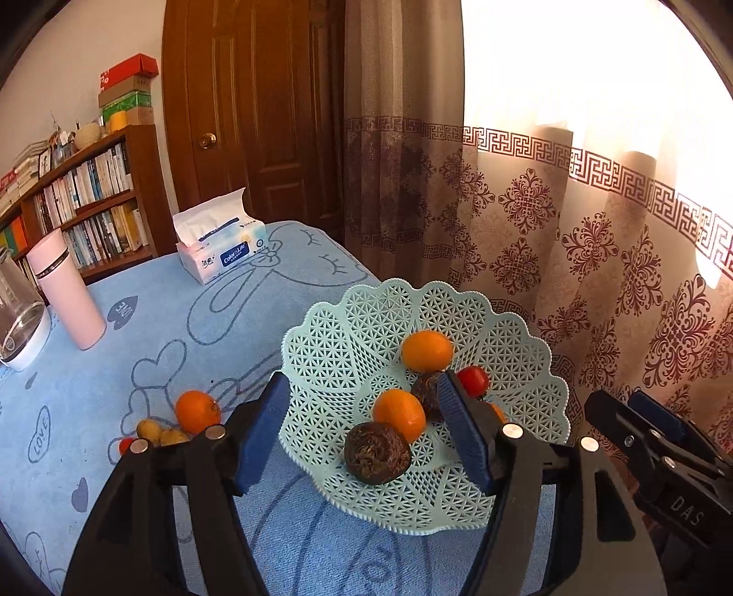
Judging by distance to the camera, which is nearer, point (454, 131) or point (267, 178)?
point (454, 131)

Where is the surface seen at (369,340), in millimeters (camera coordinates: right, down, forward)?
(6, 35, 256)

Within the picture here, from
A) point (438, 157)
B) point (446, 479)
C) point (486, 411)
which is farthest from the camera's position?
point (438, 157)

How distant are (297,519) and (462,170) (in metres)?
0.726

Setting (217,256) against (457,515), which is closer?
(457,515)

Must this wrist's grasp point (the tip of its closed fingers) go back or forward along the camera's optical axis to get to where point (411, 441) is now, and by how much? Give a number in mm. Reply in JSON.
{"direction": "forward", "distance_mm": 38}

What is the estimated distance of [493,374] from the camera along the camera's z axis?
22.7 centimetres

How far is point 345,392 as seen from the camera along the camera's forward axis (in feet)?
0.726

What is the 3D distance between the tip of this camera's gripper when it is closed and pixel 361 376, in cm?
11.2

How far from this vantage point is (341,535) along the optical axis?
134mm

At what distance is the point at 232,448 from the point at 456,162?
0.867m

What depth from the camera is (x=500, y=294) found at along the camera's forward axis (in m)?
0.636

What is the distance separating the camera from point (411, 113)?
69.5 cm

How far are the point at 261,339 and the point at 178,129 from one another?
3.893 ft

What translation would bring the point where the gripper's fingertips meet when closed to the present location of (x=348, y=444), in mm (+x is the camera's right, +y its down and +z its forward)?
(-9, 50, 22)

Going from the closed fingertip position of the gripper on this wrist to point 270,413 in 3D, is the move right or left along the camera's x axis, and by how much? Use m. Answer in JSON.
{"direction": "left", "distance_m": 0.032}

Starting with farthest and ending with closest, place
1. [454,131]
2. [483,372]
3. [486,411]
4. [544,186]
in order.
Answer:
1. [454,131]
2. [544,186]
3. [483,372]
4. [486,411]

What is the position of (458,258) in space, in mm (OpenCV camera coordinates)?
(258, -118, 731)

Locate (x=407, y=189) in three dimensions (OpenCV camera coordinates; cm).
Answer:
(13.8, -35.8, 83.5)

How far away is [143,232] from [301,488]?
3.934ft

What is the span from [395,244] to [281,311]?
68.6cm

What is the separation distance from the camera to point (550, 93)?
0.345 m

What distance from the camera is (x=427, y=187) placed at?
0.800 meters

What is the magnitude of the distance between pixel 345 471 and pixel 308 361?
0.089 metres

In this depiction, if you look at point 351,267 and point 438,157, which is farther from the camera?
point 438,157

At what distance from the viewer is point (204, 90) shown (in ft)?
2.572

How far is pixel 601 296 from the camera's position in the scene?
1.247ft
